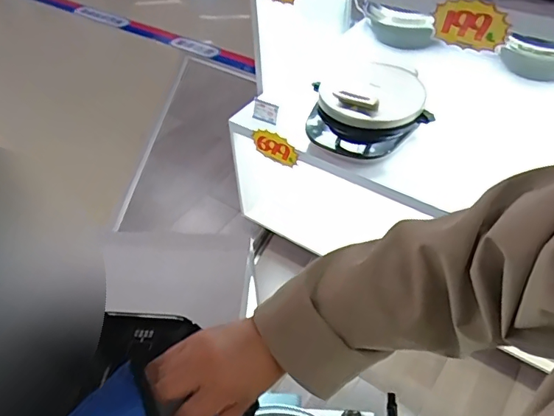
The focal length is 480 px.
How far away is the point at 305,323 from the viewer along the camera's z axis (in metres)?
0.407

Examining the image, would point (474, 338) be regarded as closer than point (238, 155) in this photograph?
Yes

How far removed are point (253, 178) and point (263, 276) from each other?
424mm

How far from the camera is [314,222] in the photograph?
1.610m

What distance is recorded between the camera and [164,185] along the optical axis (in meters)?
2.019

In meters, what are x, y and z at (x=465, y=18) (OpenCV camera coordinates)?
(0.429, -0.429, 1.098)

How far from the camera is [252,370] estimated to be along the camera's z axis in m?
0.399

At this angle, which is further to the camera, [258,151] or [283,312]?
[258,151]

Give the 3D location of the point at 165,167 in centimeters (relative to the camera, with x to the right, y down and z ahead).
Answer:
(-46.5, -16.7, 201.4)

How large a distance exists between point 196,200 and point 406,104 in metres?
0.971

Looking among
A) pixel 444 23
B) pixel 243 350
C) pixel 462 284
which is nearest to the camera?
pixel 462 284

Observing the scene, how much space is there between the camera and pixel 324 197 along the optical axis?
1.503 metres

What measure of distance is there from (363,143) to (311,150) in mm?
152

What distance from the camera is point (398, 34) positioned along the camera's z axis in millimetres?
1758

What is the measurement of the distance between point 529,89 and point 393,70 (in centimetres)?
50.1

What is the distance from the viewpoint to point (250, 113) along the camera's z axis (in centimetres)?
152.6

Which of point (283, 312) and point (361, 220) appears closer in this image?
point (283, 312)

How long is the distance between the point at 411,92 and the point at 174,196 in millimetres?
1059

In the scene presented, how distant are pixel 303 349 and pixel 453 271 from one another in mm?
139

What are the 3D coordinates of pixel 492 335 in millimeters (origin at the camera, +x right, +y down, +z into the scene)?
(158, 94, 354)

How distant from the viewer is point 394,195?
50.84 inches

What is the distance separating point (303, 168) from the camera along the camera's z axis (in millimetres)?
1459

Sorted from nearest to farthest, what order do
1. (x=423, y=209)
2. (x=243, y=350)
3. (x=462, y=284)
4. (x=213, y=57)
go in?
(x=462, y=284)
(x=243, y=350)
(x=423, y=209)
(x=213, y=57)
